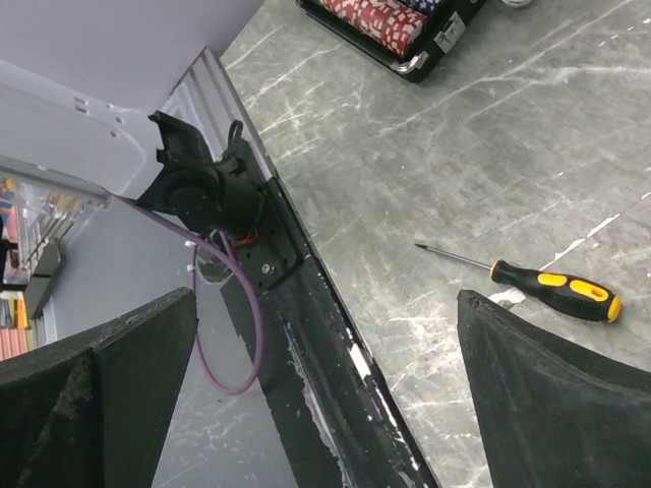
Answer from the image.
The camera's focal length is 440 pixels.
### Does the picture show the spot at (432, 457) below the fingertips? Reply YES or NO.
YES

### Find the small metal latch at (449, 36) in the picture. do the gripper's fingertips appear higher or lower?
lower

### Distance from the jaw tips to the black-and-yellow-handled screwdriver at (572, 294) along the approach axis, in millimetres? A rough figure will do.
76 mm

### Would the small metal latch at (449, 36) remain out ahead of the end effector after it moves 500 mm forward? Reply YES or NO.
NO

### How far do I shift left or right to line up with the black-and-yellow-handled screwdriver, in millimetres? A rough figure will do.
right 155 mm

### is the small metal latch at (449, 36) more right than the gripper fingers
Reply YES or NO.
YES

